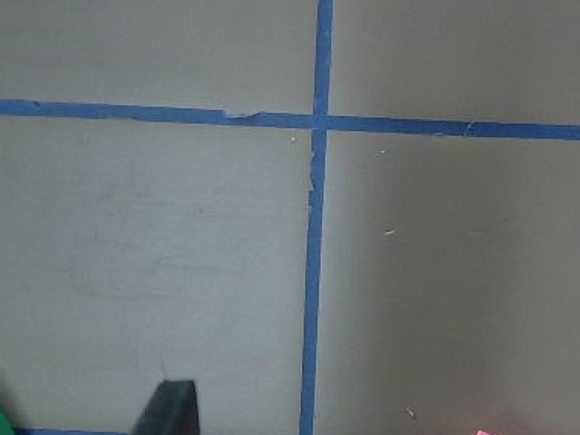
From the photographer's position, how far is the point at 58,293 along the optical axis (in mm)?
518

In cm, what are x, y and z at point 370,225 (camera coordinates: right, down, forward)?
(5.5, 0.5, 48.6)

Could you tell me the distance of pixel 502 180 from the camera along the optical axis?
1.542ft

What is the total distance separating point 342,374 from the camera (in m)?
0.51

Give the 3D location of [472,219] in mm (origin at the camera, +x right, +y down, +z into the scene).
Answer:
(124, 1, 478)

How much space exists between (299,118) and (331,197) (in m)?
0.06

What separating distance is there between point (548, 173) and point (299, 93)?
17.5cm

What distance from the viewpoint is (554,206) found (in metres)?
0.47

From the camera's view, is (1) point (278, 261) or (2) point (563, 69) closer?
(2) point (563, 69)

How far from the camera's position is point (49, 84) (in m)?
0.49

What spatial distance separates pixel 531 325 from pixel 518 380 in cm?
4.2

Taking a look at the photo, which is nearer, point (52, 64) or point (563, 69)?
point (563, 69)

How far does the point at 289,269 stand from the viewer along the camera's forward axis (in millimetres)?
498

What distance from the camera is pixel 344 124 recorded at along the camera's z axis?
1.552 feet

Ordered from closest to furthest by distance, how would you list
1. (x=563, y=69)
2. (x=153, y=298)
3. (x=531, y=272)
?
(x=563, y=69), (x=531, y=272), (x=153, y=298)

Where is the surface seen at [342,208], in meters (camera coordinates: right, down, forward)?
(0.036, -0.006, 0.485)

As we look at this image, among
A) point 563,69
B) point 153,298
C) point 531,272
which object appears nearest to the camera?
point 563,69

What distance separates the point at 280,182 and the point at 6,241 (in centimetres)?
19.4

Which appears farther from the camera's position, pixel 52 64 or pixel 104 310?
pixel 104 310

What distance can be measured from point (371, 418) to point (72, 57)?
1.060 feet

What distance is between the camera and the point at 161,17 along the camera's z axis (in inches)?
18.53

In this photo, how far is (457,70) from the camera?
1.503 feet

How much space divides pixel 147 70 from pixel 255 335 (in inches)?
7.66
